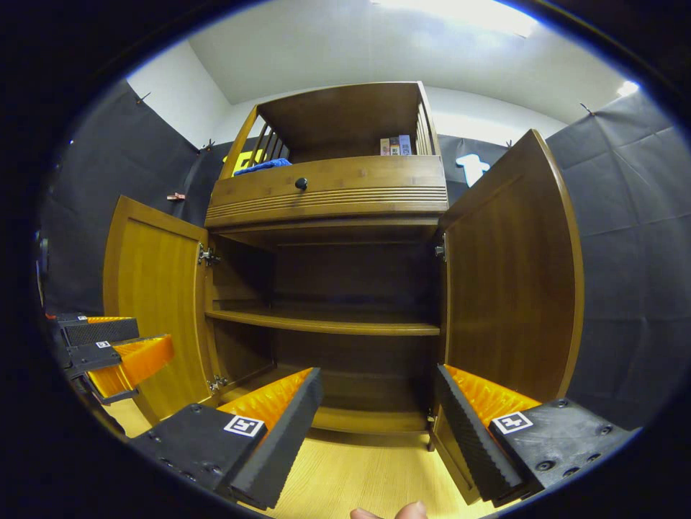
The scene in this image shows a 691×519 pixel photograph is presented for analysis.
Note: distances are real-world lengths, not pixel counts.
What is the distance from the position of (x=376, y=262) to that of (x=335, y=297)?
0.18m

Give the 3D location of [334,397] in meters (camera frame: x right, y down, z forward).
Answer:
(-0.044, 0.428, 0.532)

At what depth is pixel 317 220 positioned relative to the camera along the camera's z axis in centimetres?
46.1

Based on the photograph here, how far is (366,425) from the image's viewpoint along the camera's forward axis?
38.0 cm

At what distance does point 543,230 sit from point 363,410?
56.8cm

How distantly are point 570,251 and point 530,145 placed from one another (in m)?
0.10

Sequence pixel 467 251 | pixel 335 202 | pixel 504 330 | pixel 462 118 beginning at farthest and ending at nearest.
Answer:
pixel 462 118
pixel 335 202
pixel 467 251
pixel 504 330

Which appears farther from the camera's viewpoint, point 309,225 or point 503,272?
point 309,225

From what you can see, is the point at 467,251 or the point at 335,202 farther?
the point at 335,202

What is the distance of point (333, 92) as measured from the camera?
1.939ft

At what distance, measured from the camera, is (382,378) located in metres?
0.67

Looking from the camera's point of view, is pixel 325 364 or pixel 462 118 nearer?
pixel 325 364

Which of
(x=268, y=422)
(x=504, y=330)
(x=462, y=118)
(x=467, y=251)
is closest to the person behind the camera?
(x=268, y=422)

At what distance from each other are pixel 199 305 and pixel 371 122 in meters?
0.89

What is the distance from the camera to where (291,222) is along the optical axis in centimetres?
47.4

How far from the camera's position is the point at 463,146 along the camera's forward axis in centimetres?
102.1

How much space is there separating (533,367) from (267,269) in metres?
0.77

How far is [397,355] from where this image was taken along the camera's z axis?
0.69 m

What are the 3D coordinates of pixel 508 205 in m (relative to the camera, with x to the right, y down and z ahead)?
(0.145, -0.058, 0.165)

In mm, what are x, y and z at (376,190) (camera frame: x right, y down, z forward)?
(58, -154, 434)

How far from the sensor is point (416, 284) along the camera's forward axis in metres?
0.69

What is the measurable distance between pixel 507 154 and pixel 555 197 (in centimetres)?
7.9

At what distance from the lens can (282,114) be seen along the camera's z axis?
2.321 ft
